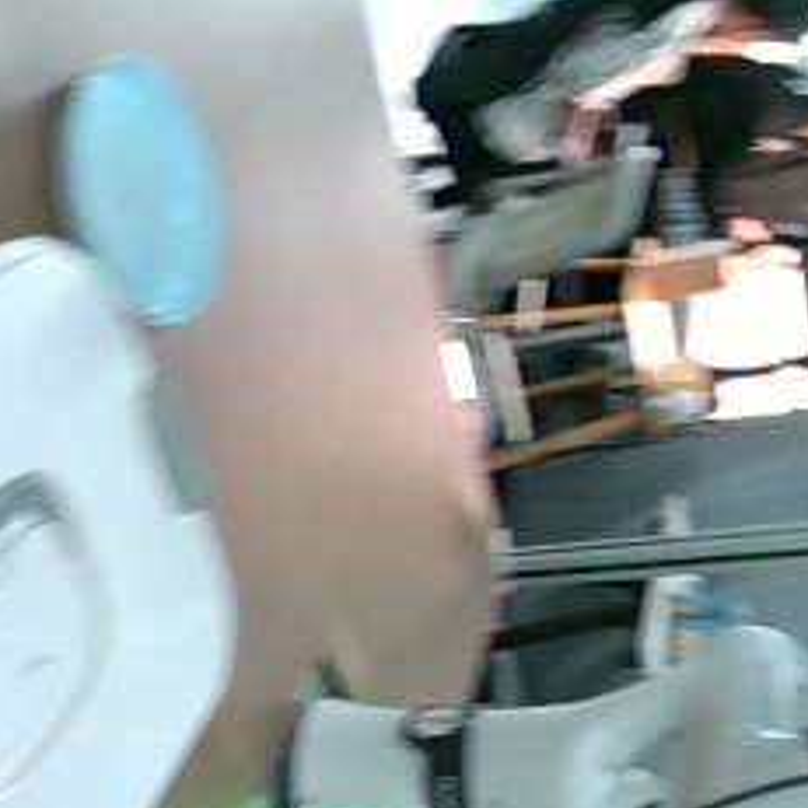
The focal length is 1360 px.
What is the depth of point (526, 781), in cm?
106.3
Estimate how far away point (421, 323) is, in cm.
158.2
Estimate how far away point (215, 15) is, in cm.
112.9
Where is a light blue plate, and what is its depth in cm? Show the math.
Location: (134, 183)
Edge pixels: (121, 56), (151, 324)
Size in pixels = sqrt((151 - 121)**2 + (324 - 56)**2) = 270 px
Real size ~ 18.4 cm
Depth = focal length * real size / size in pixels = 1360 * 18.4 / 270 = 92.7 cm
